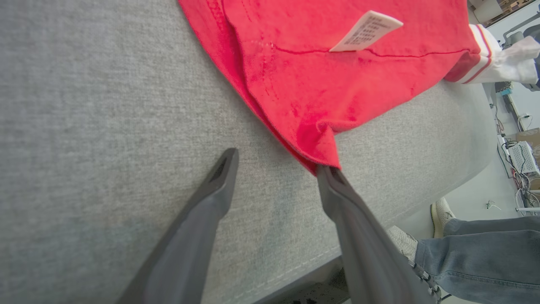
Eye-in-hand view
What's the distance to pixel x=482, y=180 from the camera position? 122.0 cm
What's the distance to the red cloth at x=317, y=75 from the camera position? 12.5 cm
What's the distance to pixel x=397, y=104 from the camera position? 16.4 cm
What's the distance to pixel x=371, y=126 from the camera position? 15.1 cm
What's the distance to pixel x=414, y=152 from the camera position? 18.4 cm
